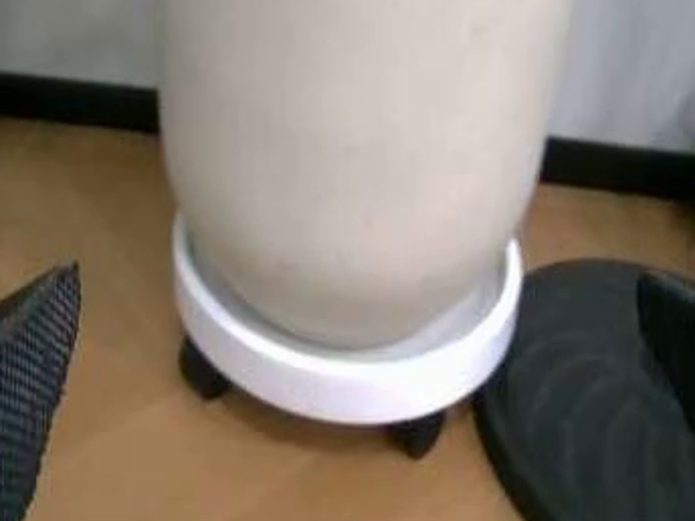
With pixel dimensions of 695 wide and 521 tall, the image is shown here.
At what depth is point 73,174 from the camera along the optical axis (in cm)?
97.0

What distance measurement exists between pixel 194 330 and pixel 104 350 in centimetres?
15.4

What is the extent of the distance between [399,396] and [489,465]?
13.2 cm

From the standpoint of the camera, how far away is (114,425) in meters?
0.658

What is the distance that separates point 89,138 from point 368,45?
28.82 inches

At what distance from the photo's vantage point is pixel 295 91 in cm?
48.3

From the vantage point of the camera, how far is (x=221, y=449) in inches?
25.75

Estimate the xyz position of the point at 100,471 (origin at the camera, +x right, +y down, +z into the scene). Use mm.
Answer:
(-242, 155, 620)

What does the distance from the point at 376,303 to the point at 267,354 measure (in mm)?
108

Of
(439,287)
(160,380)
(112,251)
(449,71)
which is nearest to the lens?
(449,71)

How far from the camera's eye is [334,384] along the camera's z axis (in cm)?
59.7

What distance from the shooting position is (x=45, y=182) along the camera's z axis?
952 mm

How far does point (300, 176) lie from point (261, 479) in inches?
9.73

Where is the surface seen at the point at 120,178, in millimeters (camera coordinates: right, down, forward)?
(-347, -94, 976)

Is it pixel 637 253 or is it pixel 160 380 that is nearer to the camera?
pixel 160 380

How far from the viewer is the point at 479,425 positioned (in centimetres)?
69.1

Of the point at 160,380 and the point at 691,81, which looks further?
the point at 691,81

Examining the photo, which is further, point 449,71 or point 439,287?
point 439,287

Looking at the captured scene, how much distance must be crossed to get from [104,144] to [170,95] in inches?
20.65

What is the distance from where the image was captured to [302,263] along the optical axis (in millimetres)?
545

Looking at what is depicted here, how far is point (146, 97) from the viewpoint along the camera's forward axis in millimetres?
1048

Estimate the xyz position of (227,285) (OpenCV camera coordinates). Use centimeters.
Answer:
(-12.1, 1.9, 65.1)

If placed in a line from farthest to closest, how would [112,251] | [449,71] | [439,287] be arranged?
[112,251], [439,287], [449,71]
